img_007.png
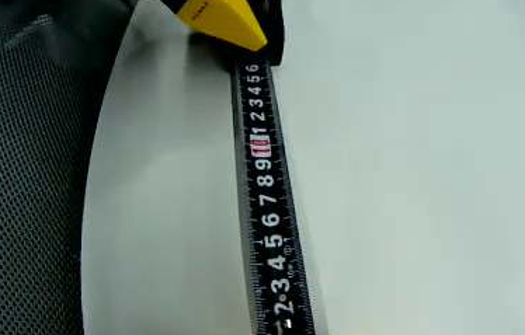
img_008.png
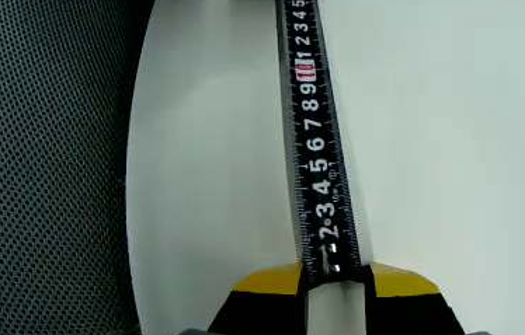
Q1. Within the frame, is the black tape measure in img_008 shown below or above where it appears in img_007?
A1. above

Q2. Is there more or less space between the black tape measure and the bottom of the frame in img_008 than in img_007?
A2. more

